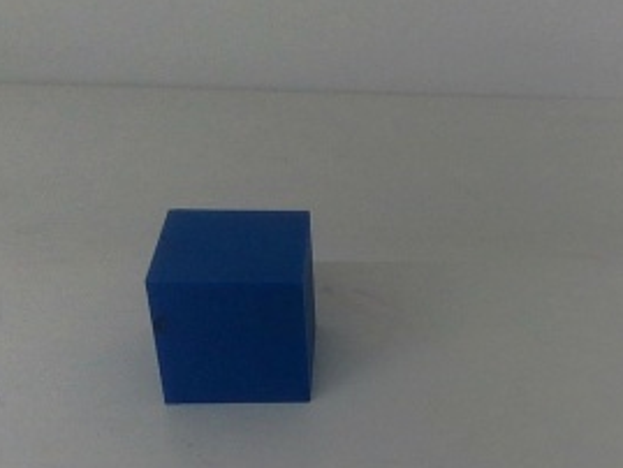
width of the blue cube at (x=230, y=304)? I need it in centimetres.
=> Approx. 5.5 centimetres
